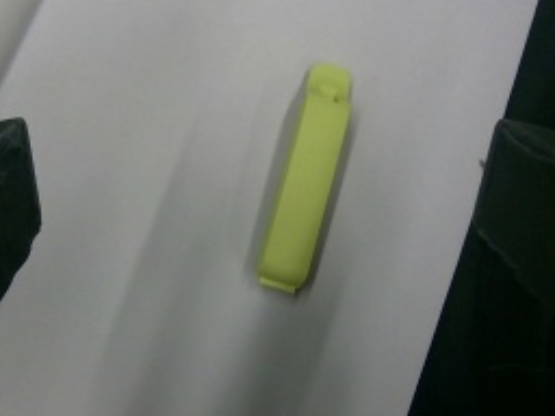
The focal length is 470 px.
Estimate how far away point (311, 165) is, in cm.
13.1
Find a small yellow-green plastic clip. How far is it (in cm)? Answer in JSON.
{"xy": [304, 180], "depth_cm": 13.1}
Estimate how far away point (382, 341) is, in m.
0.135
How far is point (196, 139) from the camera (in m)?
0.142
